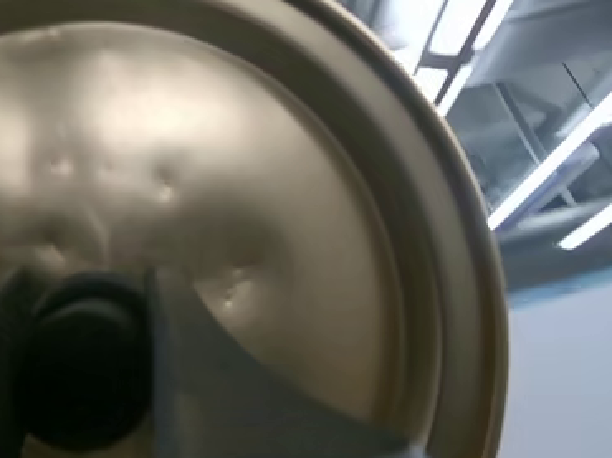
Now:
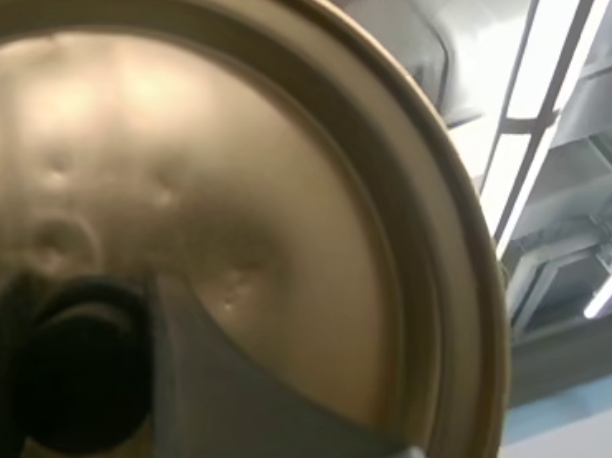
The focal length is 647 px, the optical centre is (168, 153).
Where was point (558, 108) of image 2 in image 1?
[477, 47]
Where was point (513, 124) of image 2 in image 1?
[434, 59]
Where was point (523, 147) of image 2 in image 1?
[439, 83]
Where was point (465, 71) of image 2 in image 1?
out of view
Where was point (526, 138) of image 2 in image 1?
[443, 74]
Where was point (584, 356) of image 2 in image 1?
hidden
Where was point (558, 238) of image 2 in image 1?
hidden
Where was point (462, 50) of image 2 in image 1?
out of view
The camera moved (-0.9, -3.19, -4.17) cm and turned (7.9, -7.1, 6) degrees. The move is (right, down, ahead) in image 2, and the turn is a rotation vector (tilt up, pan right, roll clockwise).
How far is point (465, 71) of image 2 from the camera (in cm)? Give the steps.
Match in image 1: out of view, so can't triangulate
Estimated depth ≈ 187.0 cm
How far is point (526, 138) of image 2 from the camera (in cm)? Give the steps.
Match in image 1: (443, 74)
Lens distortion: small
With the camera's turn undone = (443, 74) rotated by (-7.9, 7.1, -6) degrees = (534, 127)
Shift in y = 127 - 138 = -11 px
Pixels from centre = 127 - 153 = -26 px
Depth = (focal length · move down - pixels from centre · move ahead) / shift = (647 · (-3.19) - (-26) · (-4.17)) / (-11) = (-2063.93 - 108.42) / (-11) = -2172.35 / (-11) = 197.5 cm
